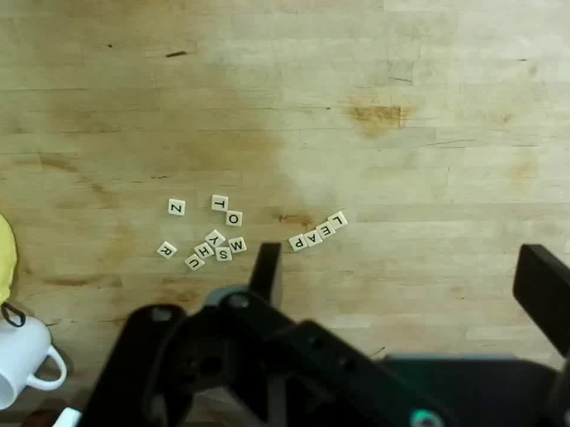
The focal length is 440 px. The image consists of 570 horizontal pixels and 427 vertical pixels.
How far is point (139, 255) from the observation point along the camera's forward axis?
56.7 centimetres

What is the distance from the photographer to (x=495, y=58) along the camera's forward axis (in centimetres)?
43.0

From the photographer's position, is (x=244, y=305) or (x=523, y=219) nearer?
(x=244, y=305)

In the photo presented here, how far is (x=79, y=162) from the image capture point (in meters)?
0.52

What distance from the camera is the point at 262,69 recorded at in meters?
0.46

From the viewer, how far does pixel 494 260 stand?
53.2 cm

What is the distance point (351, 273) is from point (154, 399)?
486 mm

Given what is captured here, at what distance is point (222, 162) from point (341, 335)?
11.40 inches

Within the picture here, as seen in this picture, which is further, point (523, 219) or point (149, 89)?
point (523, 219)

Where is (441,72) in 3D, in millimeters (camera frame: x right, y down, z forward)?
(162, -146, 440)

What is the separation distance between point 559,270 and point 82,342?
65.2 centimetres

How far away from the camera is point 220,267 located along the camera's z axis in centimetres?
56.6

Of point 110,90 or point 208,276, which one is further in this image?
point 208,276

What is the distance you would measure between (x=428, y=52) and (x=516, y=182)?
0.603ft

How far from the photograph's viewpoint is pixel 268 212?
20.71 inches

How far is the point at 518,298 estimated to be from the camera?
0.15 m

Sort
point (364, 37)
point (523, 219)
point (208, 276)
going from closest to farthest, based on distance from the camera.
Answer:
point (364, 37) → point (523, 219) → point (208, 276)

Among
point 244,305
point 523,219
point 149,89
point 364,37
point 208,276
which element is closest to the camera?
point 244,305

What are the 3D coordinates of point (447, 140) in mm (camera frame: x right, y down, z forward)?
(180, -81, 471)

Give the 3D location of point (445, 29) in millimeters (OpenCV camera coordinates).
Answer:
(159, -183, 423)

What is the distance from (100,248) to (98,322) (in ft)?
0.40

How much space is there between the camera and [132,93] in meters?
0.48

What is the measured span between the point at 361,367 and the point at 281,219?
448 millimetres
